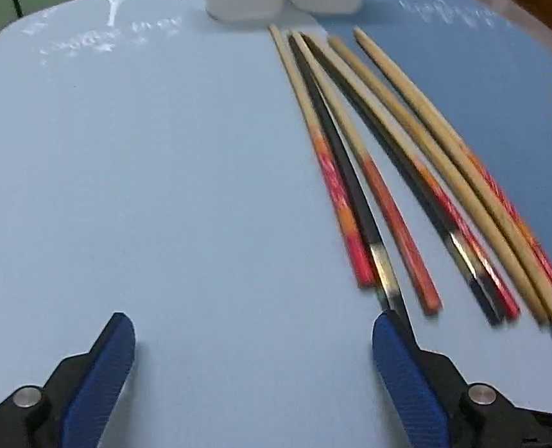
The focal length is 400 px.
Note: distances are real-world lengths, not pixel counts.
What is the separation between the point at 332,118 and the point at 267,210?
0.241 ft

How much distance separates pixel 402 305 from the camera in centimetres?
13.4

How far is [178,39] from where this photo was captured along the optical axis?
0.899 feet

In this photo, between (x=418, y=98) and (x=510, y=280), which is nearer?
(x=510, y=280)

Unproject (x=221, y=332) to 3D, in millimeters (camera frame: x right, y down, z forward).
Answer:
(-18, 37, 131)

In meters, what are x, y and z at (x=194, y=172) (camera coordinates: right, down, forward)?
(-0.038, -0.024, 0.180)

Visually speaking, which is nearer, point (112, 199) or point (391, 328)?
point (391, 328)

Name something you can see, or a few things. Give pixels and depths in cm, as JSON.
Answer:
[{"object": "light blue mat", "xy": [74, 185], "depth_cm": 17.5}]

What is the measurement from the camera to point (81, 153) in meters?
0.19

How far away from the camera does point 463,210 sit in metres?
0.17

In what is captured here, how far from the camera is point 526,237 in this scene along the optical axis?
15.0 cm

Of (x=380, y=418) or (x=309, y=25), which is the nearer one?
(x=380, y=418)

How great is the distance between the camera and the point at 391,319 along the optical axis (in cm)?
11.1

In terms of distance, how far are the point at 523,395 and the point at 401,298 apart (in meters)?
0.06

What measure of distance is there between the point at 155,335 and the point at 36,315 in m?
0.05

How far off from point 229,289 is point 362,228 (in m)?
0.06

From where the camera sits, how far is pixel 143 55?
0.849 ft

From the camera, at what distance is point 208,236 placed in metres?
0.16
